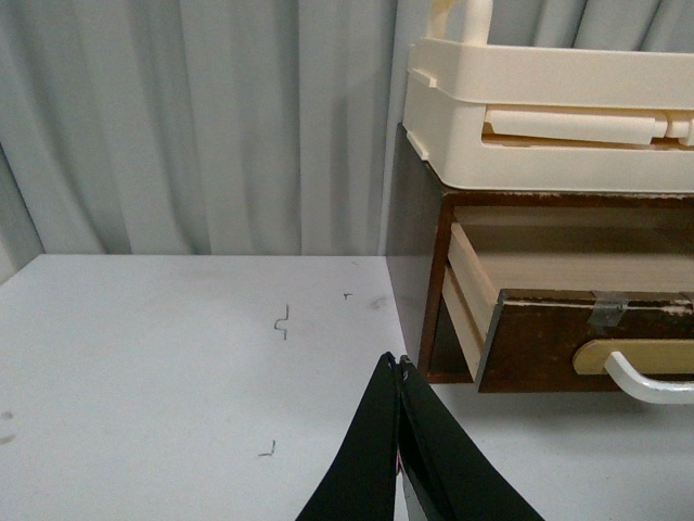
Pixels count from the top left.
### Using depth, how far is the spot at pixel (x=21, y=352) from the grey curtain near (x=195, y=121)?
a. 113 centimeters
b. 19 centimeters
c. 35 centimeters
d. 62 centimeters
c

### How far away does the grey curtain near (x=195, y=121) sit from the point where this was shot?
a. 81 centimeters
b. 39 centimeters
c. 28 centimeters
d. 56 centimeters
d

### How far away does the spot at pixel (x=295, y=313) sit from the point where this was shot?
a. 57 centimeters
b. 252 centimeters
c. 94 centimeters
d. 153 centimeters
a

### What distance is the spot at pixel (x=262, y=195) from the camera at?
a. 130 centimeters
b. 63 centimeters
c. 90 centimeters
b

